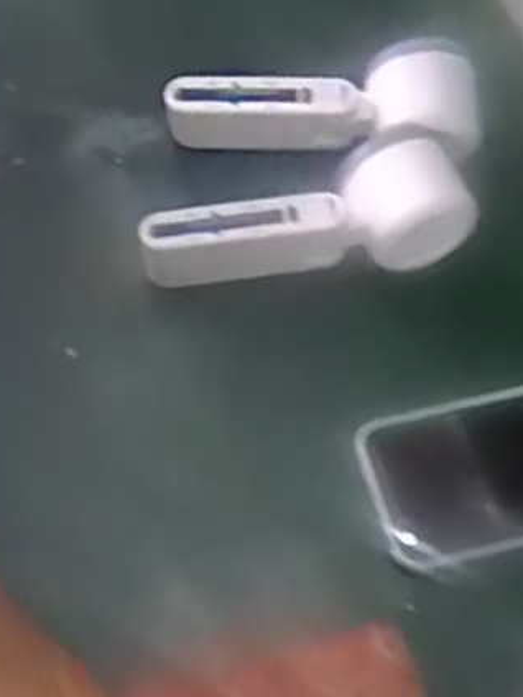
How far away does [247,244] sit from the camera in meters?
0.465

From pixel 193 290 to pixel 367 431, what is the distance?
119 millimetres

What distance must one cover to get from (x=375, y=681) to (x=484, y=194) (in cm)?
25.6

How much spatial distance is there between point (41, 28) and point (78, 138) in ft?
1.241

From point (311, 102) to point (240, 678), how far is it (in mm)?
293

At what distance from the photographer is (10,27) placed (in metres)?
0.841

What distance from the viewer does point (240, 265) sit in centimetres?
47.7

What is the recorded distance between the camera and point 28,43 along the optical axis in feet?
2.836

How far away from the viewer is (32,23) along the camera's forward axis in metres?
0.840

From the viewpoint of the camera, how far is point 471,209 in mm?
480

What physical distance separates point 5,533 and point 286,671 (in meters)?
0.161

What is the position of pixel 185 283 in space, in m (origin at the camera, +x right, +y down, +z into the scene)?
(-0.040, -0.034, 0.485)

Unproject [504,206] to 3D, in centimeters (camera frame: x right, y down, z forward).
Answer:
(12.6, -7.4, 49.3)

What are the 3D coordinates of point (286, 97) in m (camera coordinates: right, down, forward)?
(0.013, -0.133, 0.497)

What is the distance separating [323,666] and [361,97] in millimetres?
291

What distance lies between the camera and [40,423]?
45.3cm

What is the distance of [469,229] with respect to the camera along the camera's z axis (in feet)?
1.591

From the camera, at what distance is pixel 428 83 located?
0.495m
